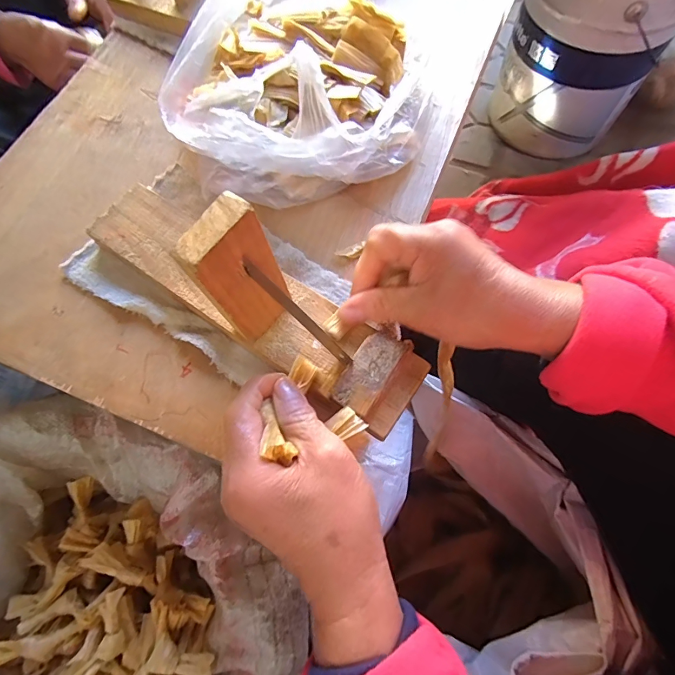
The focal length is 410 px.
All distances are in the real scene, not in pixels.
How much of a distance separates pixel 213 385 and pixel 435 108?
0.32 m

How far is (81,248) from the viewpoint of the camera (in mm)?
336

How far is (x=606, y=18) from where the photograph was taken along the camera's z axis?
0.65 metres

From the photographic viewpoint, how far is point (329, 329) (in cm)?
27.2

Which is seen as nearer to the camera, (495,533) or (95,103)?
(95,103)

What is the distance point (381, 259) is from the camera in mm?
255

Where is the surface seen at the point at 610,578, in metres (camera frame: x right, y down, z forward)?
(0.242, 0.214, 0.364)

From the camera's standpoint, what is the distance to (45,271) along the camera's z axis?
1.110 ft

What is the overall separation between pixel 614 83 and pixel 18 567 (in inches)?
44.14

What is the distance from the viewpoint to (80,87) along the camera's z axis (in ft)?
1.39

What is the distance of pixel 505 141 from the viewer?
94.9 cm

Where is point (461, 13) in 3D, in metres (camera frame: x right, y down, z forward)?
(0.129, -0.338, 0.427)

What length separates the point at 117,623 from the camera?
12.89 inches

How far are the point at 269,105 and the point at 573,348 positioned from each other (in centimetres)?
28.4

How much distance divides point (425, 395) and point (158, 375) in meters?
0.28

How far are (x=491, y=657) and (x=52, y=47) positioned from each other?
840 millimetres

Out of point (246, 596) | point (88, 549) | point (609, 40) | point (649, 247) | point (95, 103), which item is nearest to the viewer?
point (246, 596)

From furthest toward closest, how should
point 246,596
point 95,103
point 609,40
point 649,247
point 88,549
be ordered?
1. point 609,40
2. point 649,247
3. point 95,103
4. point 88,549
5. point 246,596

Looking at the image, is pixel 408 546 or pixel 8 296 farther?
pixel 408 546

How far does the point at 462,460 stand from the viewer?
1.535 ft

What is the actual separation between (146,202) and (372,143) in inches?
7.26

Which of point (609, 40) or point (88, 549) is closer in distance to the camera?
point (88, 549)

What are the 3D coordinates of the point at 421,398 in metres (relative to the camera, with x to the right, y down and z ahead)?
(0.094, 0.069, 0.462)
